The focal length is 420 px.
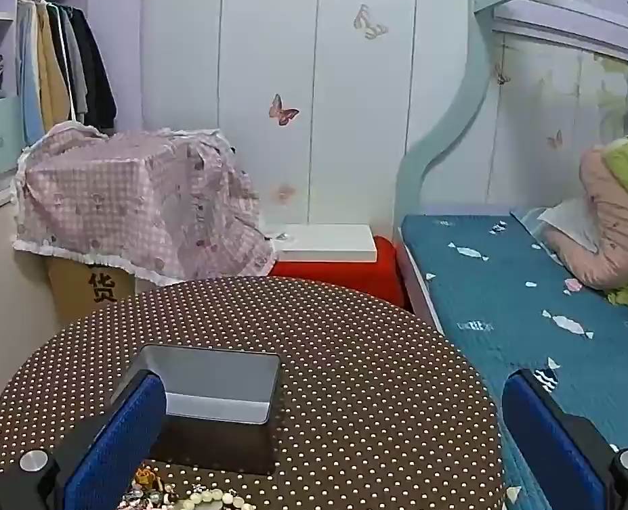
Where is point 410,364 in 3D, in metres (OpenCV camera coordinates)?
(0.113, 0.130, 0.475)

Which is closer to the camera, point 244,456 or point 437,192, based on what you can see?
point 244,456

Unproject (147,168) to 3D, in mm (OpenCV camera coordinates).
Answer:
(-448, -232, 1045)

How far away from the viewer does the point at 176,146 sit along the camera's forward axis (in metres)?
1.251

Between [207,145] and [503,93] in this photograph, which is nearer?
[207,145]

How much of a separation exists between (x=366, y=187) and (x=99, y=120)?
3.813 feet

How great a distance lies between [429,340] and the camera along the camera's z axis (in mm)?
518

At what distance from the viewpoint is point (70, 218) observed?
1086 mm

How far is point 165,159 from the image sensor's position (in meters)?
1.162

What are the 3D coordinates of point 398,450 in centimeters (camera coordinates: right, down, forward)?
(7.7, 18.3, 35.5)

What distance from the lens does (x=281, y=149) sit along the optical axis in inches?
68.32

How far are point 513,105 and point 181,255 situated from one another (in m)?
1.471

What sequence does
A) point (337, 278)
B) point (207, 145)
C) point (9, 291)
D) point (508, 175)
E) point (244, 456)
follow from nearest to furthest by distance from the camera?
point (244, 456), point (9, 291), point (207, 145), point (337, 278), point (508, 175)

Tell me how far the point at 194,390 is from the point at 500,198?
175.6 cm

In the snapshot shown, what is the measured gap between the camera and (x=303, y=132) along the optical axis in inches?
67.10

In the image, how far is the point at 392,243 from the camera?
1853 mm

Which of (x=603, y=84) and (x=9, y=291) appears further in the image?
(x=603, y=84)

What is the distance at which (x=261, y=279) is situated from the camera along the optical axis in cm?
67.9

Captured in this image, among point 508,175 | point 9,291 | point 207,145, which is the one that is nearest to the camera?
point 9,291

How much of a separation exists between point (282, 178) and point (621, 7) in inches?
73.23

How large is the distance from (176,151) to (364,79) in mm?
831

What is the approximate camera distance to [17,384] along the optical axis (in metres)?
0.409

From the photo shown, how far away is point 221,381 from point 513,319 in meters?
0.959
